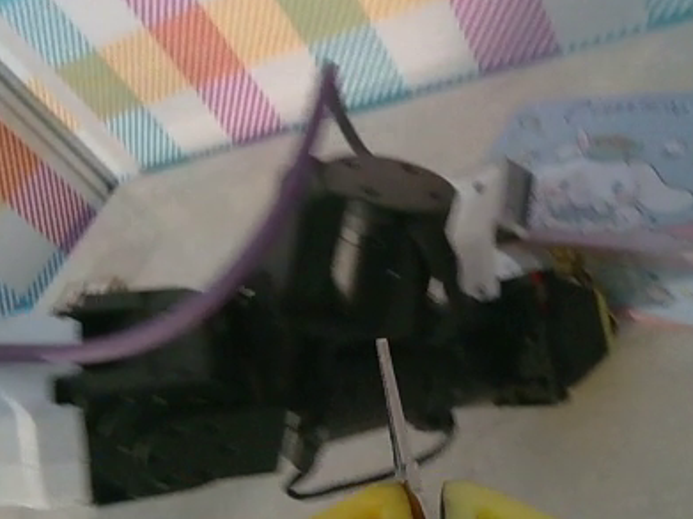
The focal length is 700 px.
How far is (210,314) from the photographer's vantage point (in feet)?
0.94

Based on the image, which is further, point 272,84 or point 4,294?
point 4,294

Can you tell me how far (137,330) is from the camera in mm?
269

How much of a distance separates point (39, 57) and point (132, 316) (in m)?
0.75

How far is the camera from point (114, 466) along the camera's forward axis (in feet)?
0.85

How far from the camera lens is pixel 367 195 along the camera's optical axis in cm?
26.1

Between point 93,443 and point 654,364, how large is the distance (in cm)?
30.1

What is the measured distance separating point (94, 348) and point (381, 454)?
247 millimetres

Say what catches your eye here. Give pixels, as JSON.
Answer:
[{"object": "key", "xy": [396, 410]}]

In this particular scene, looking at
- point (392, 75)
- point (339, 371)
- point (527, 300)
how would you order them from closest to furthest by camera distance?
point (339, 371) < point (527, 300) < point (392, 75)

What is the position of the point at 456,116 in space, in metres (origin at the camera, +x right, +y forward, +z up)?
(0.108, 0.675, 0.140)

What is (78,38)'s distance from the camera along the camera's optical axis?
870 mm

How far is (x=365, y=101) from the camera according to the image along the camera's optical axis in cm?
80.9

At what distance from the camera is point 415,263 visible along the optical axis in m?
0.27

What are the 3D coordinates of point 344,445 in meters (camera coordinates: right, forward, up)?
(0.000, 0.475, -0.127)

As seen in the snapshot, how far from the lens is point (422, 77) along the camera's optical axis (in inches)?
29.89

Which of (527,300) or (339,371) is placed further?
(527,300)

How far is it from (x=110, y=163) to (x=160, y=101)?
17.3 centimetres
